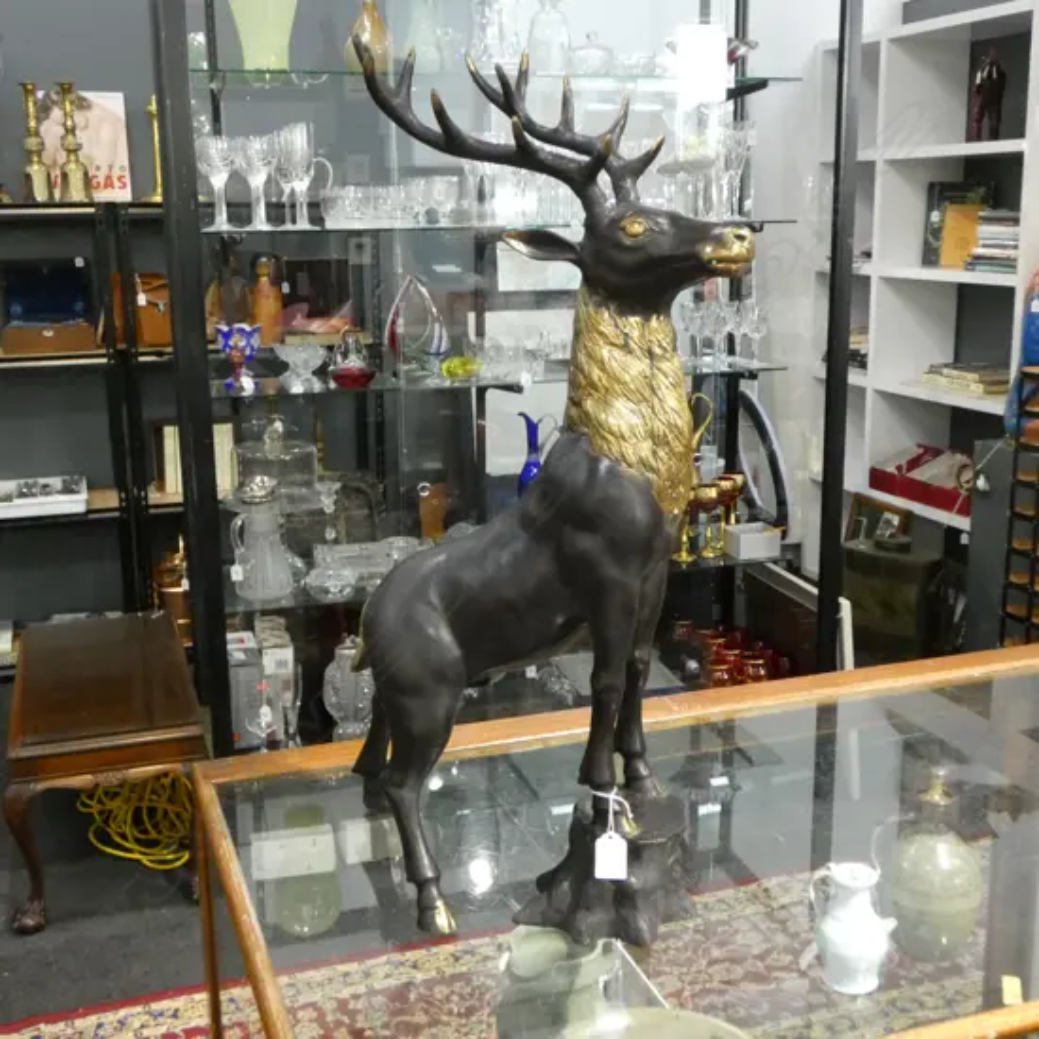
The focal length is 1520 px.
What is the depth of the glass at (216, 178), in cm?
294.5
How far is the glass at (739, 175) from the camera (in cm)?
349.6
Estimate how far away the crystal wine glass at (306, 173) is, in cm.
300.4
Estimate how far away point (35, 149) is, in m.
3.856
